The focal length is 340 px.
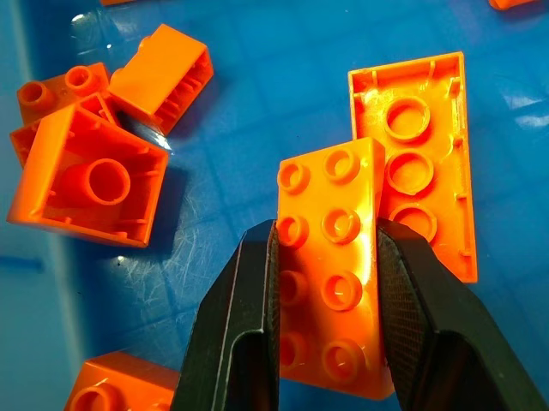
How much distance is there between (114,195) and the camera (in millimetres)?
100

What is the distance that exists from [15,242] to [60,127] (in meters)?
0.050

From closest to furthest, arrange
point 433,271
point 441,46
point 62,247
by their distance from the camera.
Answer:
point 433,271 → point 62,247 → point 441,46

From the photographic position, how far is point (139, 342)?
0.105 meters

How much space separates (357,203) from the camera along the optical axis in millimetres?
87

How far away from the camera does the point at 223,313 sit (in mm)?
64

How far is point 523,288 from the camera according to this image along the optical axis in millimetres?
108

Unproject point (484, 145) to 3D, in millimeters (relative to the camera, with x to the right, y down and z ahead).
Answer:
(78, -22, 122)

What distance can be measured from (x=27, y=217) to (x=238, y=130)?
0.072 metres

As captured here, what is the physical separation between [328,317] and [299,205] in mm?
31

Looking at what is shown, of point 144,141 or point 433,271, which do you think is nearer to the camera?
point 433,271

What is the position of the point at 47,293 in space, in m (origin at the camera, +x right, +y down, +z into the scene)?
(-0.072, 0.028, 0.108)

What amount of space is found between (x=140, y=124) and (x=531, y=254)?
143mm

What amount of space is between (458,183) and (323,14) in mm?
92

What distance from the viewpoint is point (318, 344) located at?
84 millimetres

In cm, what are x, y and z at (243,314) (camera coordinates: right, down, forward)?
(-0.5, 2.0, 6.3)

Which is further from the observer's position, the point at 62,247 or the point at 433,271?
the point at 62,247

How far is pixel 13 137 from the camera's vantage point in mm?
108

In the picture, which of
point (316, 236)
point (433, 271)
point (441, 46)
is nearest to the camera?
point (433, 271)

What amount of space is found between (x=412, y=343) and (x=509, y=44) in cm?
13.6

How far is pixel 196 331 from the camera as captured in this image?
0.062 m

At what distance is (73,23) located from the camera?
0.139 metres

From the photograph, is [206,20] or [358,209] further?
[206,20]
